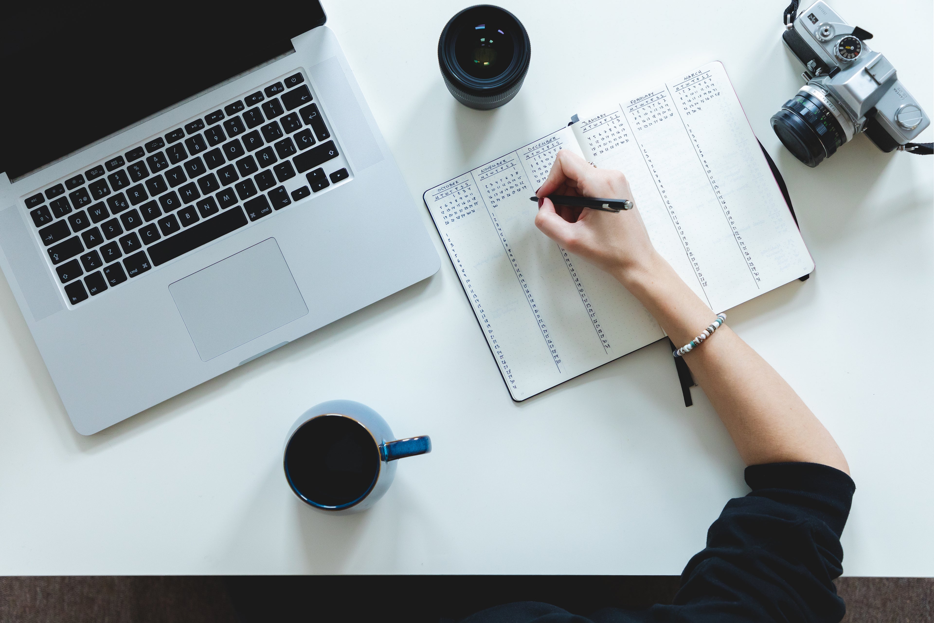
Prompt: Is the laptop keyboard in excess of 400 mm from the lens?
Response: Yes

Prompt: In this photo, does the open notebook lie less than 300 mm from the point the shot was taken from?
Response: No

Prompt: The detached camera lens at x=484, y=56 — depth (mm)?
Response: 575 mm

